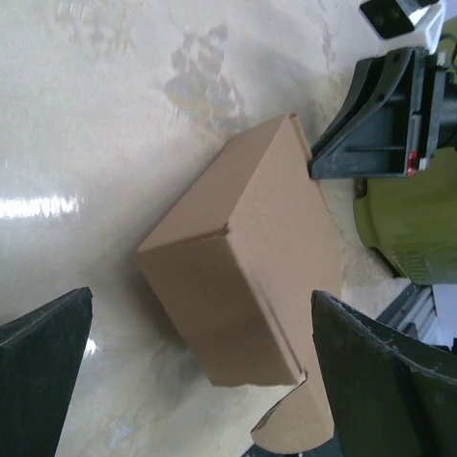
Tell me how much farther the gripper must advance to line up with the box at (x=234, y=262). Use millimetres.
about 14 mm

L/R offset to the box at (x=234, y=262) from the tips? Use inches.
right by 0.6 in

